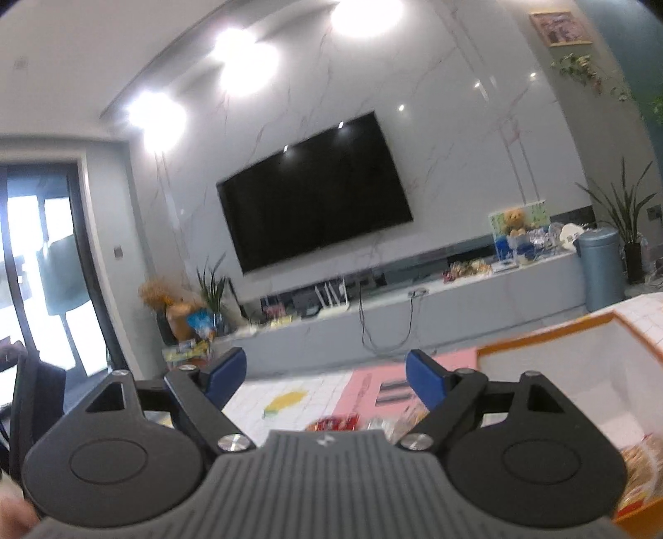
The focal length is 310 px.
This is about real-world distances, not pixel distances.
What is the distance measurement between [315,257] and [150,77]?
1.966 m

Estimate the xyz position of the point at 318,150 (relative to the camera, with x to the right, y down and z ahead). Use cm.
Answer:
(-4.6, -75.1, 171.6)

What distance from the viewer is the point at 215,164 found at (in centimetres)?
206.8

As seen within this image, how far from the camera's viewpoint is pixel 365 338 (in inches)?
65.65

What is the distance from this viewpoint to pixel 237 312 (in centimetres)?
219.0

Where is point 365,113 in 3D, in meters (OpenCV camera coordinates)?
(0.223, -0.939, 1.587)

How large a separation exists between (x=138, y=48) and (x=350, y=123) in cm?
168.0

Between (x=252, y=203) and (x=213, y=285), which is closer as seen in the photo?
(x=252, y=203)

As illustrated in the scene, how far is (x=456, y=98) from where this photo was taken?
1.469 m

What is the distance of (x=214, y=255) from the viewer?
7.230 feet

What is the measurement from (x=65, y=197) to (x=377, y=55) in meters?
2.833

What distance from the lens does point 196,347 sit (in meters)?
2.004

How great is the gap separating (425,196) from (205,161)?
159.1 centimetres

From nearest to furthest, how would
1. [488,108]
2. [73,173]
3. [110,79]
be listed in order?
1. [488,108]
2. [110,79]
3. [73,173]

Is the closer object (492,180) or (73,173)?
(492,180)

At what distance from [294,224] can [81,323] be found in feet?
7.901

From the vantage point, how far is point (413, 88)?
153.4 centimetres

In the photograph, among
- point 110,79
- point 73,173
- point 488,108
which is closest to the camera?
point 488,108

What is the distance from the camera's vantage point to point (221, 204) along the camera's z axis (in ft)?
6.554

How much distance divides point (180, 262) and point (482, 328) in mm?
2239

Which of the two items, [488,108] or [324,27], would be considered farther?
[324,27]

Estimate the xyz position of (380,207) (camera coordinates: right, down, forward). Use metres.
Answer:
(0.298, -0.390, 1.670)

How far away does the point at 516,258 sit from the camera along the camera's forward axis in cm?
141.9
